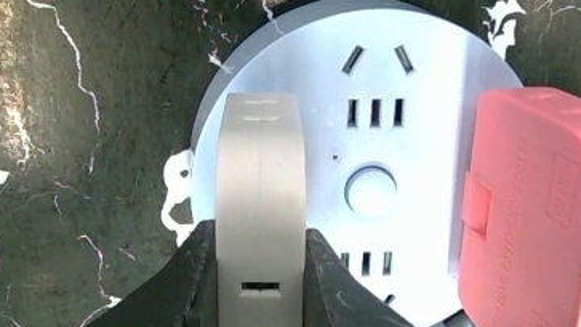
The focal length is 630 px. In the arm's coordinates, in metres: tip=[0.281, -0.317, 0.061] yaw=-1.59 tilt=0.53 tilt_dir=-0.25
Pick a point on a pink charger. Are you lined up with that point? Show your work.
Pink charger: at (568, 186)
Where the gripper would land: (266, 240)
Error right in the image ≈ 0.057 m
Error up in the image ≈ 0.024 m
Image right, in the arm's axes = (cos(yaw), sin(yaw)) = (cos(-1.59), sin(-1.59)) = (-0.019, -1.000)
Image up, in the arm's axes = (-sin(yaw), cos(yaw)) = (1.000, -0.019)
Move = error right · image right + error up · image up = 0.057 · (-0.019, -1.000) + 0.024 · (1.000, -0.019) = (0.023, -0.057) m
New position = tip + move = (0.281, -0.317) + (0.023, -0.057) = (0.304, -0.374) m
Length of the move = √(0.023² + (-0.057)²) = 0.061 m
Lined up (within 0.02 m)? 0.061 ≥ 0.02, so no
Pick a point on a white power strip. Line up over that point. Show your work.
White power strip: at (388, 80)
Where the gripper would land: (266, 240)
Error right in the image ≈ 0.034 m
Error up in the image ≈ 0.034 m
Image right, in the arm's axes = (cos(yaw), sin(yaw)) = (cos(-1.59), sin(-1.59)) = (-0.019, -1.000)
Image up, in the arm's axes = (-sin(yaw), cos(yaw)) = (1.000, -0.019)
Move = error right · image right + error up · image up = 0.034 · (-0.019, -1.000) + 0.034 · (1.000, -0.019) = (0.033, -0.035) m
New position = tip + move = (0.281, -0.317) + (0.033, -0.035) = (0.314, -0.352) m
Length of the move = √(0.033² + (-0.035)²) = 0.048 m
Lined up already (within 0.02 m)? 0.048 ≥ 0.02, so no
